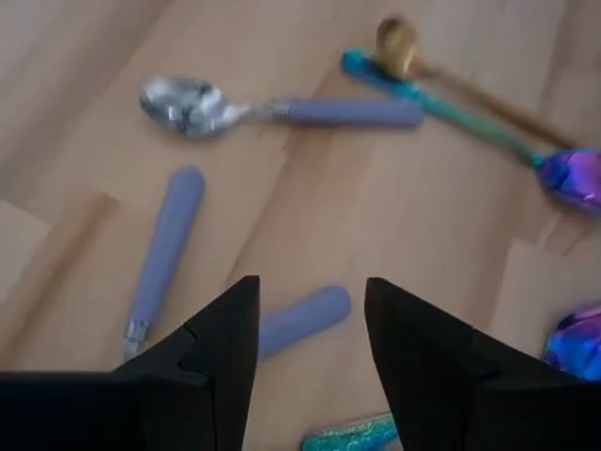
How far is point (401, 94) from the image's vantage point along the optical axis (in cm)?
25.8

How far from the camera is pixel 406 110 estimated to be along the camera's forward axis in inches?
9.89

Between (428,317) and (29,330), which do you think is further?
(29,330)

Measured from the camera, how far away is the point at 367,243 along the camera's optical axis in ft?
0.741

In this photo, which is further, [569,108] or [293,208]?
[569,108]

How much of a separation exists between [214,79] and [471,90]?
16.7 cm

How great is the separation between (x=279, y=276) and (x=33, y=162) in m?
0.144

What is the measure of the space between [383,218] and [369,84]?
8.9 centimetres

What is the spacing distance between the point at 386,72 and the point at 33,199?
21.5cm

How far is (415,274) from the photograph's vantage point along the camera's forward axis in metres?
0.225

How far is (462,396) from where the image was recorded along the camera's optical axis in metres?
0.062

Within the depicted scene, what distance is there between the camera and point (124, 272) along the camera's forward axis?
0.198 m

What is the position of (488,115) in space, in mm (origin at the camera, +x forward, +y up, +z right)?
(269, 71, 122)

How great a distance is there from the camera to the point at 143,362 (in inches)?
2.37

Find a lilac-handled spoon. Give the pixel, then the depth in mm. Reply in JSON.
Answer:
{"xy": [304, 317], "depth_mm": 205}

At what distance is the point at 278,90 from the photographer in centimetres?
24.6

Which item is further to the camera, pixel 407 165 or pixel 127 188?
pixel 407 165

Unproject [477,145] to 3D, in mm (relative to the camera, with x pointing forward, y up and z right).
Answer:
(259, 50, 111)
